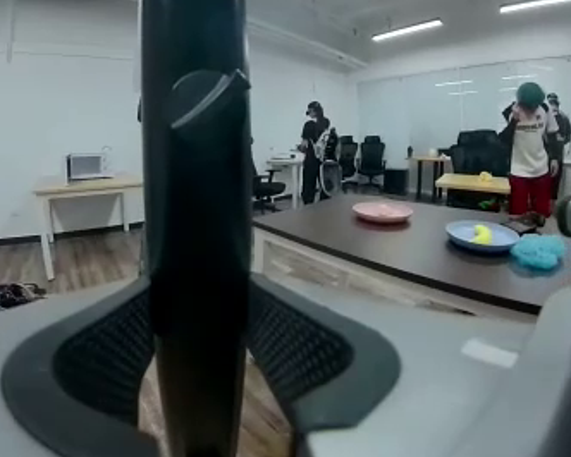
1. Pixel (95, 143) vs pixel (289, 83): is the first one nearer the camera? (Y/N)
Y
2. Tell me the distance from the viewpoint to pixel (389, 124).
545 cm
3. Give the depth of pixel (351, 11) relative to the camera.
426 cm
